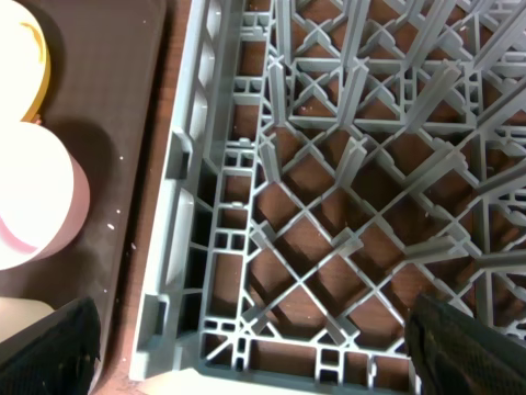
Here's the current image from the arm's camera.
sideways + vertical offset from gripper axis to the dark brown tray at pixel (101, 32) The sideways and vertical offset from the gripper's axis to the dark brown tray at pixel (101, 32) is 153 millimeters to the left and 73 millimeters up.
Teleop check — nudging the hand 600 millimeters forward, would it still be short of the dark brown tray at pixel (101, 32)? Nope
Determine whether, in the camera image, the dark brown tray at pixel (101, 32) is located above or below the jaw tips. The dark brown tray at pixel (101, 32) appears above the jaw tips in the camera image.
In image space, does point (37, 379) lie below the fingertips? Yep.
